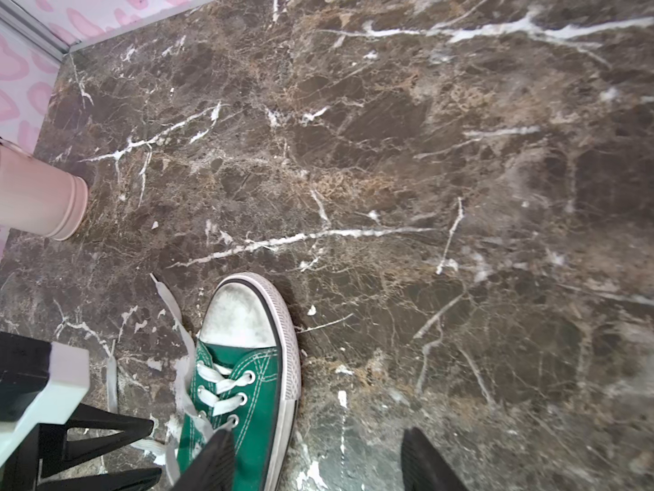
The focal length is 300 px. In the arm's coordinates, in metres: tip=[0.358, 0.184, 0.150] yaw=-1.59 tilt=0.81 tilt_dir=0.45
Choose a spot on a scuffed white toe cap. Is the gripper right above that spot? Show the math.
Scuffed white toe cap: at (237, 324)
Going straight down, the gripper lands at: (397, 392)
Gap right in the image ≈ -0.111 m
Gap up in the image ≈ 0.046 m
Image right, in the arm's axes = (cos(yaw), sin(yaw)) = (cos(-1.59), sin(-1.59)) = (-0.019, -1.000)
Image up, in the arm's axes = (-sin(yaw), cos(yaw)) = (1.000, -0.019)
Move = gap right × image right + gap up × image up = -0.111 × (-0.019, -1.000) + 0.046 × (1.000, -0.019) = (0.048, 0.110) m
Target = tip + move = (0.358, 0.184) + (0.048, 0.110) = (0.406, 0.294) m
Length of the move = √(0.048² + 0.110²) = 0.120 m
Lined up (within 0.02 m)? 0.120 ≥ 0.02, so no
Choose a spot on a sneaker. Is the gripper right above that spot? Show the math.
Sneaker: at (243, 389)
Going straight down, the gripper lands at: (397, 392)
Gap right in the image ≈ -0.108 m
Gap up in the image ≈ 0.001 m
Image right, in the arm's axes = (cos(yaw), sin(yaw)) = (cos(-1.59), sin(-1.59)) = (-0.019, -1.000)
Image up, in the arm's axes = (-sin(yaw), cos(yaw)) = (1.000, -0.019)
Move = gap right × image right + gap up × image up = -0.108 × (-0.019, -1.000) + 0.001 × (1.000, -0.019) = (0.003, 0.108) m
Target = tip + move = (0.358, 0.184) + (0.003, 0.108) = (0.361, 0.292) m
Length of the move = √(0.003² + 0.108²) = 0.108 m
Lined up (within 0.02 m)? 0.108 ≥ 0.02, so no
